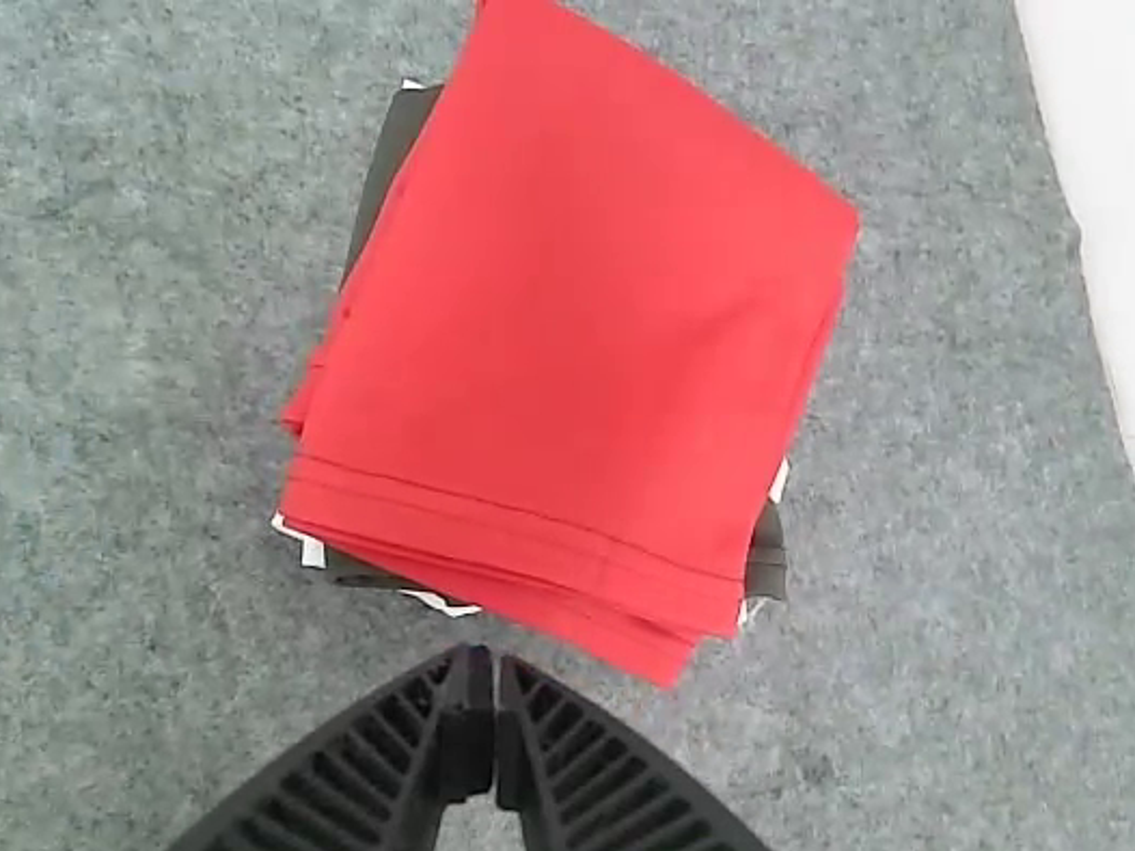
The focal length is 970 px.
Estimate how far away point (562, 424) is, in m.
0.281
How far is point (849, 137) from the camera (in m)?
0.410
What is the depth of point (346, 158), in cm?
33.3
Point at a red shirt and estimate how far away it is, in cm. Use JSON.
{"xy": [572, 368], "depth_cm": 28.4}
